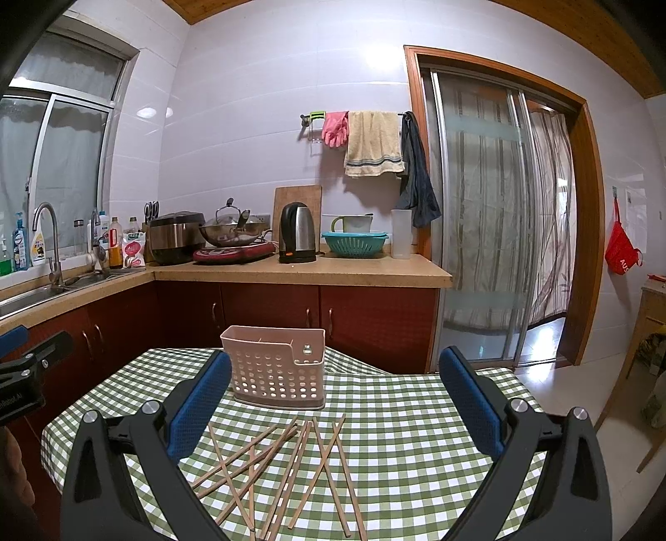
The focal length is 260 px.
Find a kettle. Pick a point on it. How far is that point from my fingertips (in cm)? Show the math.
Where the fingertips would meet: at (337, 351), depth ≈ 12.9 cm
Kettle: at (296, 226), depth ≈ 93.2 cm
Forward = object depth − fingertip depth = 93.2 − 12.9 = 80.3 cm
Right of the fingertips ≈ -14.4 cm
Down from the fingertips ≈ -24.0 cm
Distance = √(forward² + right² + down²) = √(80.3² + (-14.4)² + (-24.0)²) = 85.0 cm
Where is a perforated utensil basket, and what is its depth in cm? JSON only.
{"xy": [278, 365], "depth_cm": 41.8}
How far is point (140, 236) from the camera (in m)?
1.032
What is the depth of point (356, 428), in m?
0.388
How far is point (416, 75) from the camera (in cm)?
103.5
